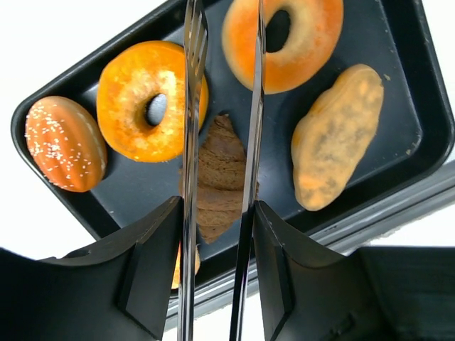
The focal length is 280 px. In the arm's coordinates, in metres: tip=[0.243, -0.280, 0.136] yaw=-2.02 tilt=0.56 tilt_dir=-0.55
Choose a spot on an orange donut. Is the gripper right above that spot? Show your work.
Orange donut: at (149, 70)
Where the gripper would land: (214, 159)
Gap right in the image ≈ -0.047 m
Gap up in the image ≈ 0.070 m
Image right, in the arm's axes = (cos(yaw), sin(yaw)) = (cos(-2.02), sin(-2.02)) = (-0.434, -0.901)
Image up, in the arm's axes = (-sin(yaw), cos(yaw)) = (0.901, -0.434)
Move = gap right × image right + gap up × image up = -0.047 × (-0.434, -0.901) + 0.070 × (0.901, -0.434) = (0.083, 0.012) m
Target = tip + move = (0.243, -0.280) + (0.083, 0.012) = (0.326, -0.268) m
Distance to move = √(0.083² + 0.012²) = 0.084 m
Lined up (within 0.02 m)? 0.084 ≥ 0.02, so no
